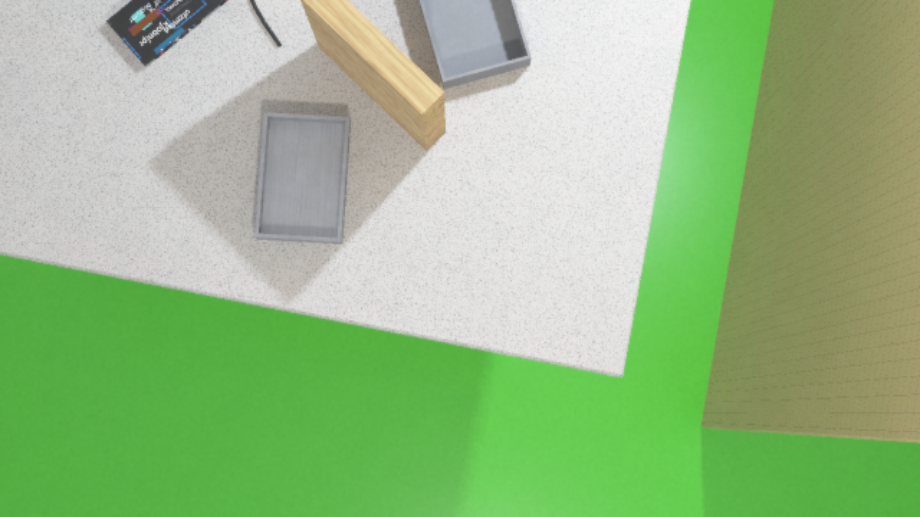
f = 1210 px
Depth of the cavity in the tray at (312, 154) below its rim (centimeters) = 1.3
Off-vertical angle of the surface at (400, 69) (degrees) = 90
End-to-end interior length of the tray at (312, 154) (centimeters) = 11.5
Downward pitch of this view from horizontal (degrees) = 83
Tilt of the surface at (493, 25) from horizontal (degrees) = 0
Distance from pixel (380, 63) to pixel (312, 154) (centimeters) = 17.1
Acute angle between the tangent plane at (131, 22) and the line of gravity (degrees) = 90
